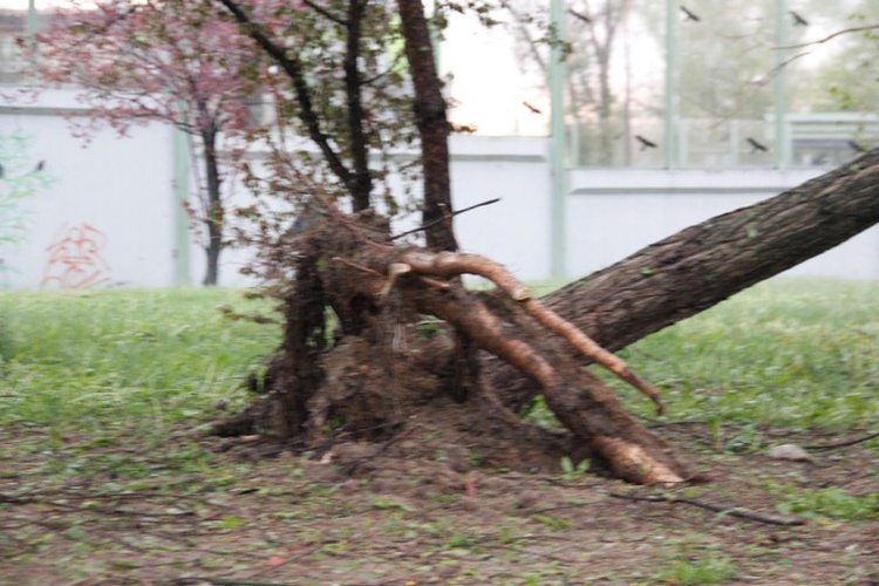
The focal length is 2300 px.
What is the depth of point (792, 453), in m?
12.719
